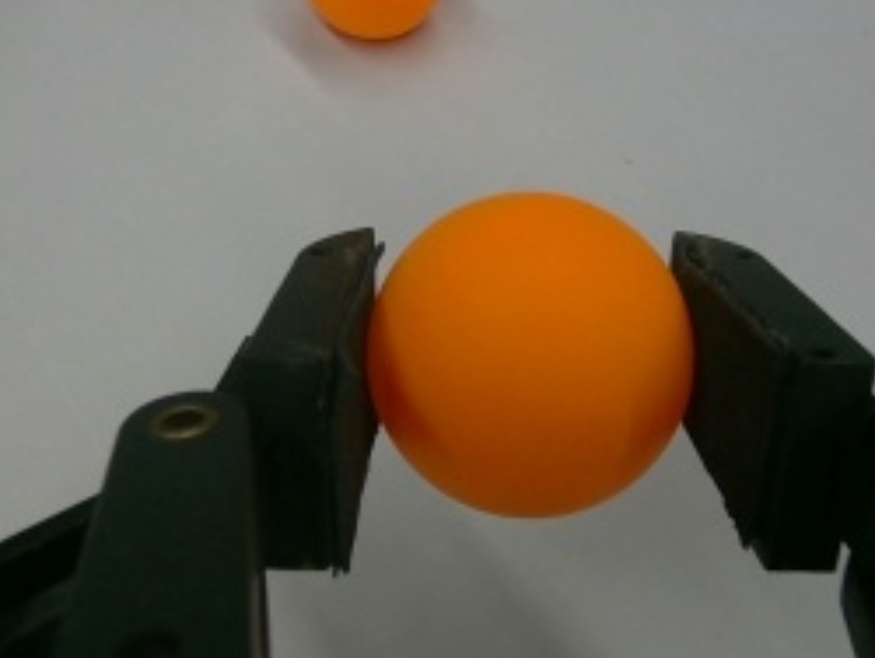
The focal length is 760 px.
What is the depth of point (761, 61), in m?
0.23
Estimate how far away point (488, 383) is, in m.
0.07
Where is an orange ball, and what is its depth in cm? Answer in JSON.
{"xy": [530, 337], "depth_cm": 6.9}
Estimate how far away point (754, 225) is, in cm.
19.4
